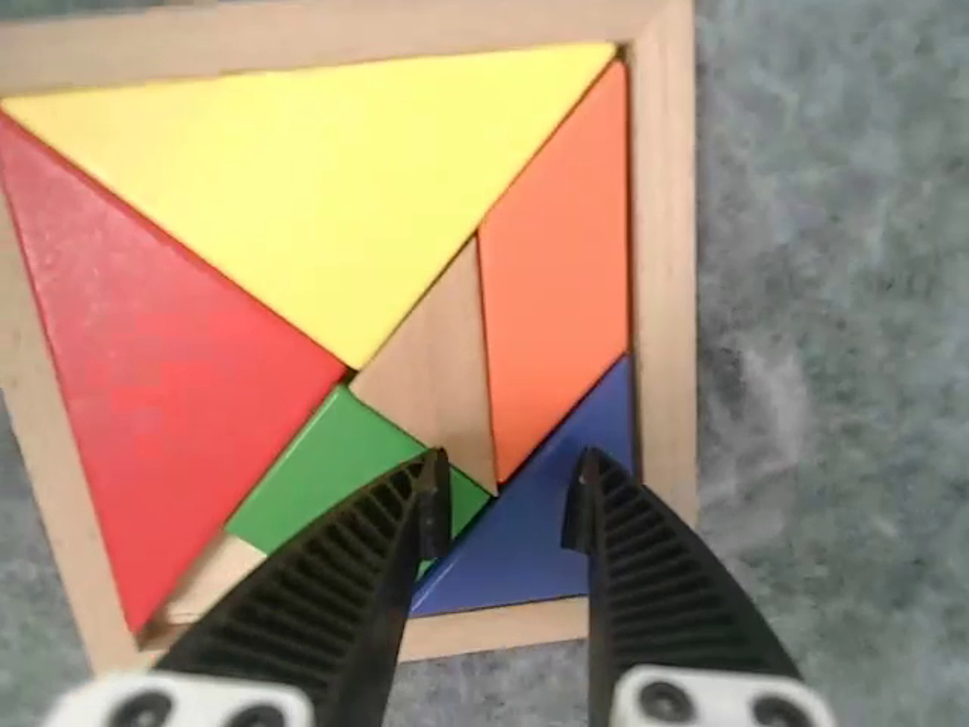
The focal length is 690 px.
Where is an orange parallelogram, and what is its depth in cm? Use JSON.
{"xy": [553, 273], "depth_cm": 12.5}
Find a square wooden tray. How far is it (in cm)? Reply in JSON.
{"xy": [666, 227], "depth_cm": 12.4}
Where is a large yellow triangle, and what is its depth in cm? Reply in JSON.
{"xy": [333, 182], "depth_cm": 11.8}
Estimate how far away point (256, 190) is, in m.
0.118
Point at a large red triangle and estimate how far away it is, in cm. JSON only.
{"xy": [137, 379], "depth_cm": 12.4}
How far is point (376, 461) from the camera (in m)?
0.132
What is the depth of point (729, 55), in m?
0.122
